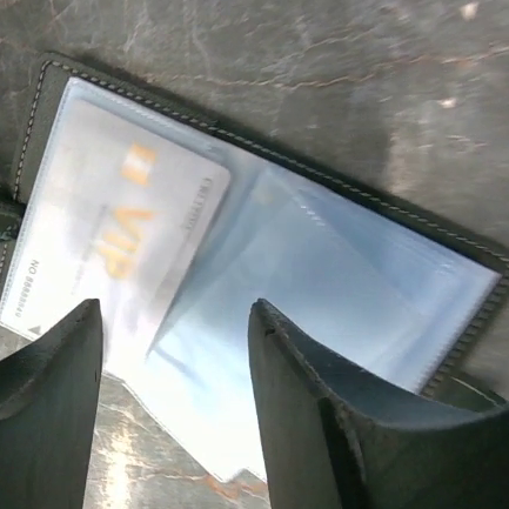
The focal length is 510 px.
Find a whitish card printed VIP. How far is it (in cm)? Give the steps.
Pixel: (129, 192)
Edges: (28, 205), (181, 278)
Apparent span = √((181 − 28)² + (278 − 205)²) = 170 px
Physical span ≈ 5.9 cm
Distance = focal length × physical span ÷ apparent span = 510 × 5.9 ÷ 170 = 17.7 cm
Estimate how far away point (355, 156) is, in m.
0.152
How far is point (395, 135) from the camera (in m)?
0.148
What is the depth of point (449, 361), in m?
0.161
